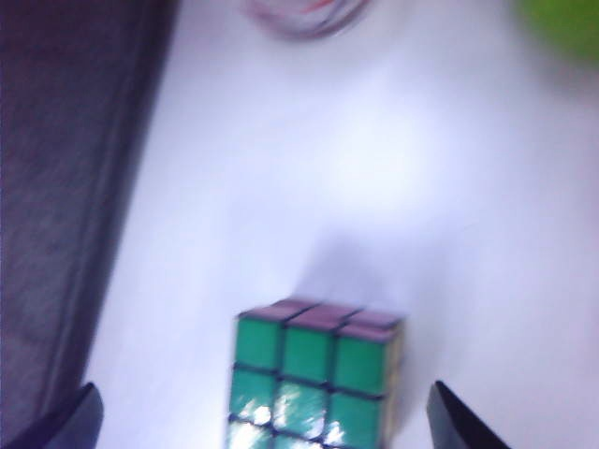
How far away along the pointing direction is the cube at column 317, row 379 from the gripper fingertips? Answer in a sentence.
Along where the gripper points, the separation between its tips and the cube at column 317, row 379 is 3.9 cm.
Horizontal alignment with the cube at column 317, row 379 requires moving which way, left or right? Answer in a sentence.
Relative to my fingers, the cube at column 317, row 379 is on my right.
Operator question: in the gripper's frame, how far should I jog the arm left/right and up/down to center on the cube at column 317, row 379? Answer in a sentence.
To center the cube at column 317, row 379 on the tool axis, the gripper moves 1.3 cm right and 4.6 cm down.
